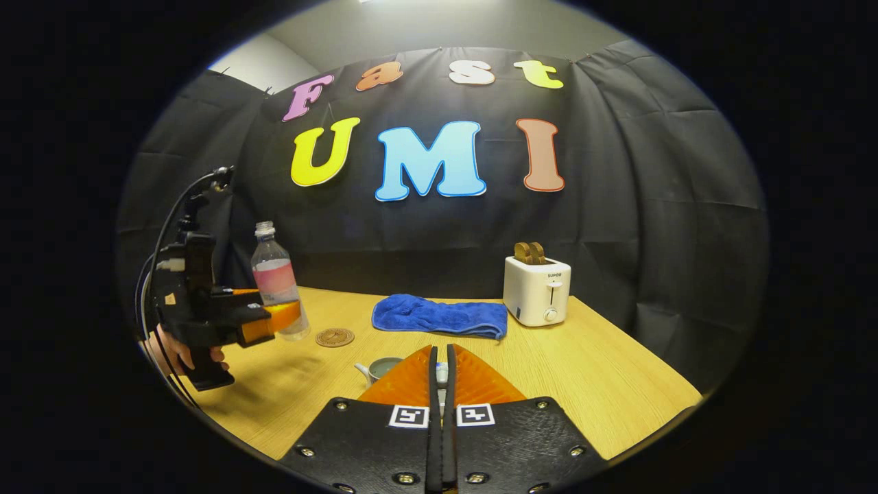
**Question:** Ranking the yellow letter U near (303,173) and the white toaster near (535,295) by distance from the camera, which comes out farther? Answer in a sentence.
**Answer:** Out of the yellow letter U near (303,173) and the white toaster near (535,295), the one further from the camera is the yellow letter U.

